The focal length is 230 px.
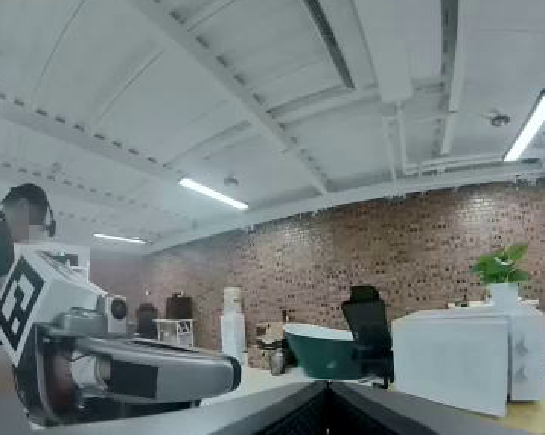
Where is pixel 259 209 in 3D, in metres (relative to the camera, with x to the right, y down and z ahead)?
(-0.236, -0.154, 4.351)

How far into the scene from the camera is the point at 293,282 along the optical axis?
3566 millimetres

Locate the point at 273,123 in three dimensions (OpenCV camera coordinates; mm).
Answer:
(-16, -989, 2498)

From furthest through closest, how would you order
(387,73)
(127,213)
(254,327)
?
(127,213) → (254,327) → (387,73)

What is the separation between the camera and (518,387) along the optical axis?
0.25m

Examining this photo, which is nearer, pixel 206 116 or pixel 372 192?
pixel 206 116

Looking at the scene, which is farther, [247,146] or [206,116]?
[247,146]

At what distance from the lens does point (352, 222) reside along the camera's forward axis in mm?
3327

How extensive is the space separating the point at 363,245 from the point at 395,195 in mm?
888

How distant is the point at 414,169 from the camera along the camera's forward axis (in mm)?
2693

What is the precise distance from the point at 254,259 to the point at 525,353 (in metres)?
3.99

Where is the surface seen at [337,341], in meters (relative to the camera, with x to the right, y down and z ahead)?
(0.641, 1.290, 2.096)

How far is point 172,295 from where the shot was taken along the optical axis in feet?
15.90

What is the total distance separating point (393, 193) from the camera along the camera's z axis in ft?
10.07

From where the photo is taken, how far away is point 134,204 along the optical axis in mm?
4329

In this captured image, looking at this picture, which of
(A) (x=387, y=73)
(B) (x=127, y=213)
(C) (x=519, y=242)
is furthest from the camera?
(B) (x=127, y=213)

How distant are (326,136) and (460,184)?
1.98 m

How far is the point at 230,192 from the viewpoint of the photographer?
13.471 feet

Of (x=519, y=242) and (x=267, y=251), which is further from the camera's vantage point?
(x=267, y=251)

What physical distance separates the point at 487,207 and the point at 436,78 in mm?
1885

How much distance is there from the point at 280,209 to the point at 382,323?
8.695 feet

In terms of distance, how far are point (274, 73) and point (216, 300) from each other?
3.85 metres

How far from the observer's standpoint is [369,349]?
5.330ft
